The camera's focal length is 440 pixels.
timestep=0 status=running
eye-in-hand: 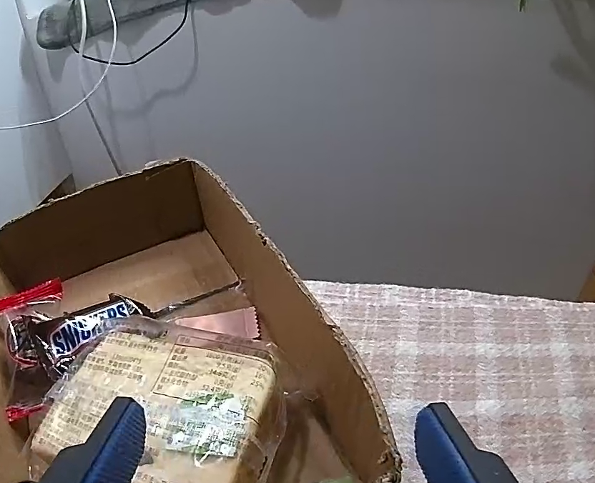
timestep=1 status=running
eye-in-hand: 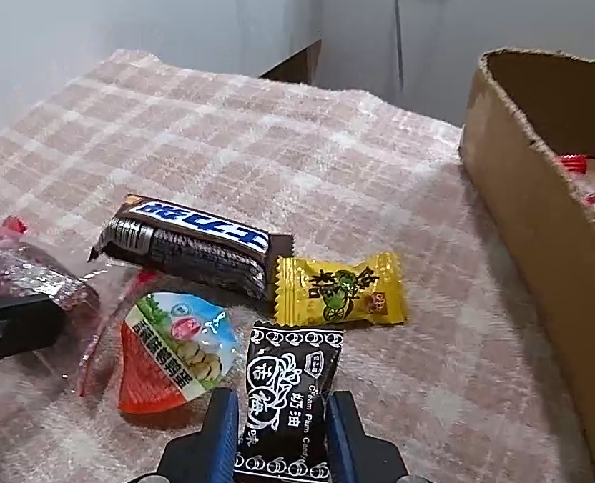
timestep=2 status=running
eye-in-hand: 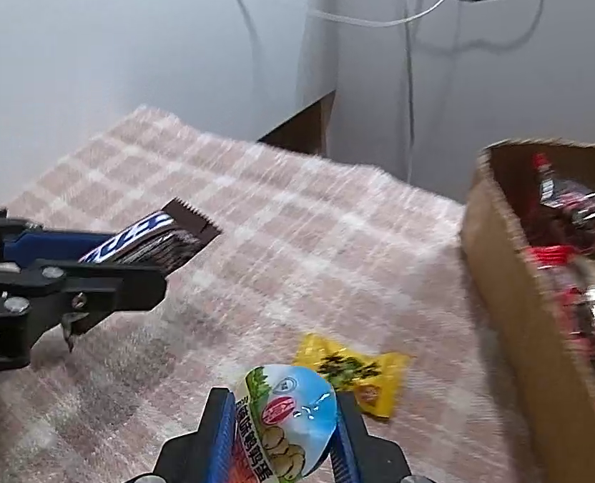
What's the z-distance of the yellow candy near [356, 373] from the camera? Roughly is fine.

174 mm

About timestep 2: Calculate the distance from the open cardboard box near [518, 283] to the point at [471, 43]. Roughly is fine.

520 mm

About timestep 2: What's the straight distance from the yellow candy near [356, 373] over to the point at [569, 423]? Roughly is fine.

88 mm

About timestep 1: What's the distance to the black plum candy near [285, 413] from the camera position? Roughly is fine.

113 mm

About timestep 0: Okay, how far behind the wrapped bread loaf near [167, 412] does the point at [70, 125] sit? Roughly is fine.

537 mm

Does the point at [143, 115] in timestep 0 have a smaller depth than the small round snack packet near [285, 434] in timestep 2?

nope

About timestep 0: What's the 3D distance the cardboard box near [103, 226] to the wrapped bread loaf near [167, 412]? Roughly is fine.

179 mm

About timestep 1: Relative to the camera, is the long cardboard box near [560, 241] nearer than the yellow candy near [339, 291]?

yep

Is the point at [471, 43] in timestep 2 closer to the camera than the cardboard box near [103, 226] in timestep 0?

nope

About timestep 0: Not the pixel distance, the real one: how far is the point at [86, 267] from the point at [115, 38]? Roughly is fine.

443 mm

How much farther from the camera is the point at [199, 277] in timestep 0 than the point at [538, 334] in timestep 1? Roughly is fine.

139 mm

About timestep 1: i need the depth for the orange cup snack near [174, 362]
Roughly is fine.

131 mm

